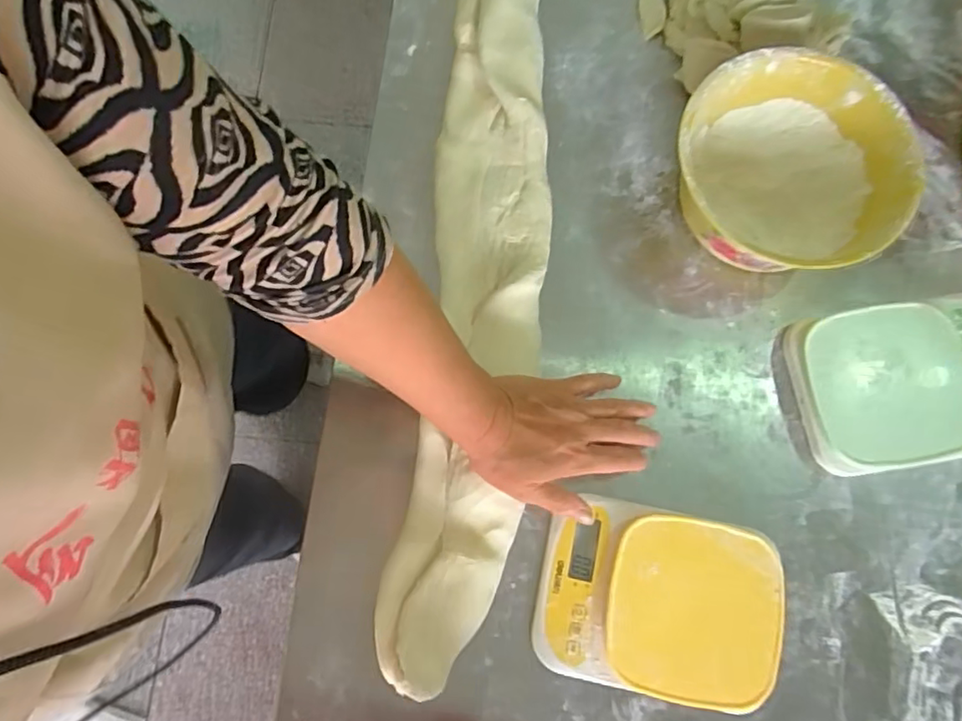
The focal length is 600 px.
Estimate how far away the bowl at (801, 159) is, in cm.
56.4
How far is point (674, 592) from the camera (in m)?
0.488
